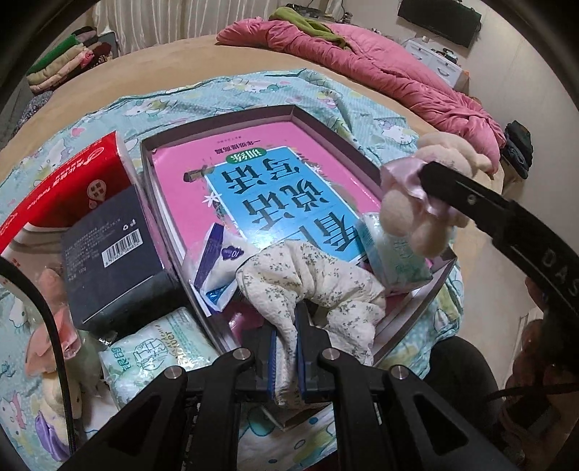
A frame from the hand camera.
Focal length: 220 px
Is the point at [440, 145] nearer the camera than the point at [209, 110] is? Format: JSON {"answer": true}
How far does the point at [136, 106] lie from the point of view of this shot? In cm, please. Format: JSON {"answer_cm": 29.2}
I need the actual distance from the point at [440, 145] to the point at [209, 110], not the on-screen one. In cm, please. Format: JSON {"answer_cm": 34.2}
